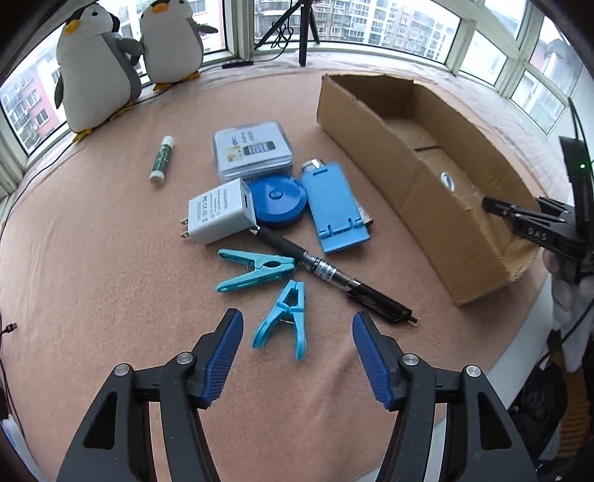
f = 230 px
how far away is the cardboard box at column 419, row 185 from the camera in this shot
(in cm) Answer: Maybe 14.8 centimeters.
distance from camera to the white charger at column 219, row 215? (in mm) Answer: I'd say 149 millimeters.
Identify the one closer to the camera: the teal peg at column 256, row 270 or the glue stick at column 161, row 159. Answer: The nearer one is the teal peg.
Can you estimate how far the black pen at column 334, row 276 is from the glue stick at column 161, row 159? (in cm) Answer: Looks like 20.8 centimeters.
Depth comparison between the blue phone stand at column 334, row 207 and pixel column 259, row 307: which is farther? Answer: The more distant is the blue phone stand at column 334, row 207.
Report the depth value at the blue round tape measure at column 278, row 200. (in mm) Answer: 176 millimeters.
